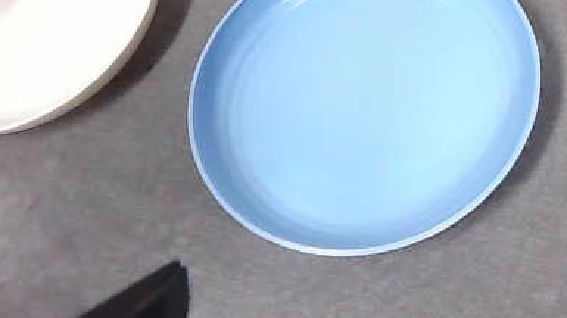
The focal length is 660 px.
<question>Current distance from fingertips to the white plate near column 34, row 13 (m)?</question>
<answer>Roughly 0.419m.</answer>
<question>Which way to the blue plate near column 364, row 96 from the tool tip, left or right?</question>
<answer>From what I can see, left.</answer>
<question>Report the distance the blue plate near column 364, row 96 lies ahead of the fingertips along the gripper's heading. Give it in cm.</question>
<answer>Still 26.3cm.</answer>
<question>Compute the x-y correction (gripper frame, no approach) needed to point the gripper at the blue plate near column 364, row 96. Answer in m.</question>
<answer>Shift 0.011m to the left and 0.055m down.</answer>
